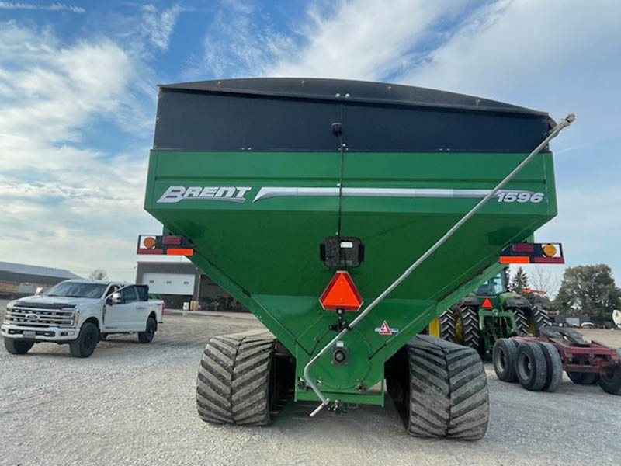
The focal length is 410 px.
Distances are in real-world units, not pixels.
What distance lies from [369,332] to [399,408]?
174 cm

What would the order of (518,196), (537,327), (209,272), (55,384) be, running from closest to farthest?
1. (518,196)
2. (209,272)
3. (55,384)
4. (537,327)

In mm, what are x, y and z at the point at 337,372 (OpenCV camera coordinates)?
(255, 1326, 3896)

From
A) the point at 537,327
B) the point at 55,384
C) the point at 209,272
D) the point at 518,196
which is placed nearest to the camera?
the point at 518,196

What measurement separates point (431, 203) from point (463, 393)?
1.91 metres

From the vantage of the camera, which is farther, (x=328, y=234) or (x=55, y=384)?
(x=55, y=384)

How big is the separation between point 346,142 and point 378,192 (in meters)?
0.56

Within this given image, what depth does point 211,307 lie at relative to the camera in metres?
43.5

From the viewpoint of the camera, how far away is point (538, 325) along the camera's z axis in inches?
404

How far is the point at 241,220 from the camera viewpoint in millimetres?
3750

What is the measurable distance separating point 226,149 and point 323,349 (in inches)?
81.5

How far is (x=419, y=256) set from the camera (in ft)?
12.6

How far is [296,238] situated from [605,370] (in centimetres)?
712

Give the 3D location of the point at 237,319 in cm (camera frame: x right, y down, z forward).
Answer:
(-533, 628, 2973)

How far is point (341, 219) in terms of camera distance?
12.0ft

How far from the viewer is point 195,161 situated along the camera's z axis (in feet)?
12.6

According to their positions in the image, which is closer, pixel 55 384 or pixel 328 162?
pixel 328 162

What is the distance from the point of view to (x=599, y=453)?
13.2 ft

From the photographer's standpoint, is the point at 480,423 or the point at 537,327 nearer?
the point at 480,423

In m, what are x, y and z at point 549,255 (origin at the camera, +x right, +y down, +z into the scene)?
(2.23, 0.21, 3.82)

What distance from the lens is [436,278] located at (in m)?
3.99

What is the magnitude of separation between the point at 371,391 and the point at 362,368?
9.0 inches

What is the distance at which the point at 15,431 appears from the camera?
403 cm
